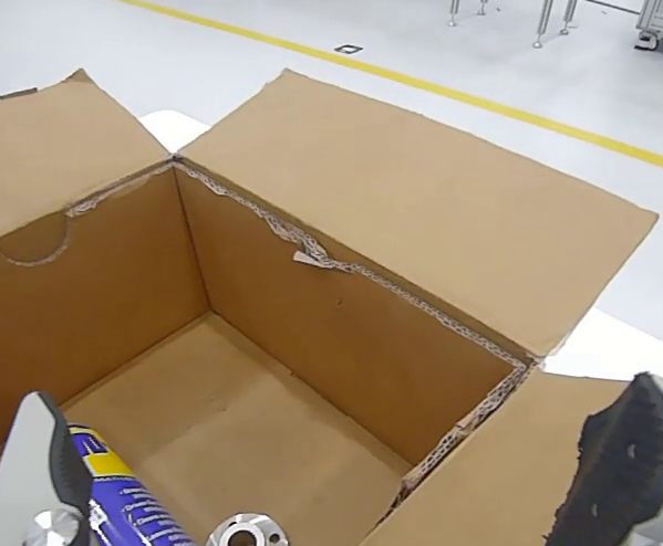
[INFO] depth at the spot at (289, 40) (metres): 3.2
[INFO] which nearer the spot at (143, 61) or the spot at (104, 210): spot at (104, 210)
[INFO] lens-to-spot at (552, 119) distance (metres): 2.4
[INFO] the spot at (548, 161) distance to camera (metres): 2.1
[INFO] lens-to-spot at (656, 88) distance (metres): 2.6
